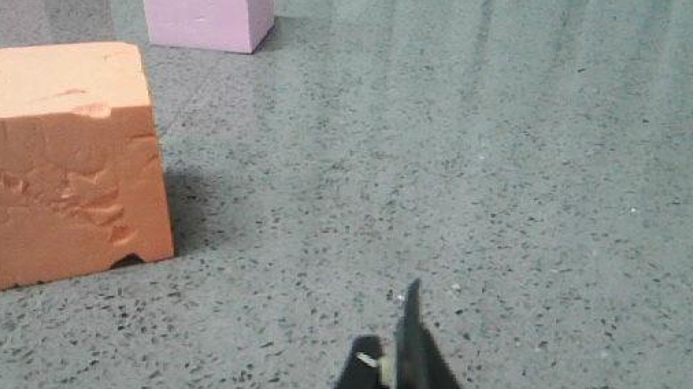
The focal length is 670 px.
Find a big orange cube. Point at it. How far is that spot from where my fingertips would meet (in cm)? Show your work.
Where the fingertips would meet: at (399, 385), depth ~ 11.7 cm
Big orange cube: at (55, 176), depth ~ 20.5 cm
Forward = object depth - fingertip depth = 20.5 - 11.7 = 8.8 cm
Right of the fingertips ~ -10.2 cm
Down from the fingertips ~ -3.9 cm
Straight-line distance = sqrt(forward**2 + right**2 + down**2) = sqrt(8.8**2 + (-10.2)**2 + (-3.9)**2) = 14.0 cm
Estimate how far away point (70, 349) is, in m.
0.199
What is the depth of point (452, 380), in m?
0.095
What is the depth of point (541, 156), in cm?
31.5
